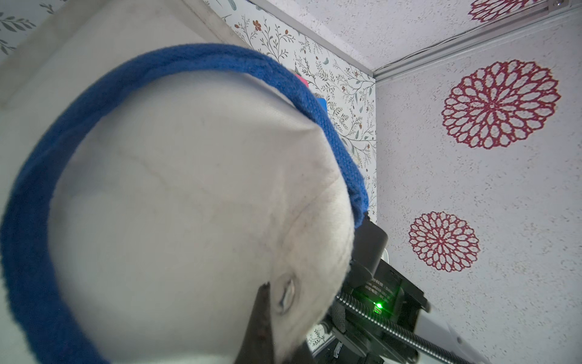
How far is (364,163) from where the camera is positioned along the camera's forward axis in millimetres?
609

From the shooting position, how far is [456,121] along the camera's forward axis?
59.0 centimetres

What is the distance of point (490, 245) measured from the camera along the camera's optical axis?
536 millimetres

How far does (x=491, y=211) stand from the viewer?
53.6cm

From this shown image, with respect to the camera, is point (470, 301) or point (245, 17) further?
point (470, 301)

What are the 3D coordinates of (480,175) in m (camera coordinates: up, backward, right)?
(0.012, -0.551, 0.556)

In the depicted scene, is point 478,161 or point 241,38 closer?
point 241,38

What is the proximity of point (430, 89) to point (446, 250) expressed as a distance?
1.525 ft

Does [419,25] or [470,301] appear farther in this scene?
[470,301]

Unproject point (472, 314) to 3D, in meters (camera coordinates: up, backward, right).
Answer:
(-0.351, -0.568, 0.548)

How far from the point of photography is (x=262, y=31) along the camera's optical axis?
0.38 m

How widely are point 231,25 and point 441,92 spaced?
638 mm

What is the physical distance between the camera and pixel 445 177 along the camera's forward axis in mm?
612

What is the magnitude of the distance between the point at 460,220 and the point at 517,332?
0.26 metres

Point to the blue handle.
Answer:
[188, 60]

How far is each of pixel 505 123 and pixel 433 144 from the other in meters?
0.15

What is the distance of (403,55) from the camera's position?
2.058 feet

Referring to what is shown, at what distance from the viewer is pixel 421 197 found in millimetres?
661
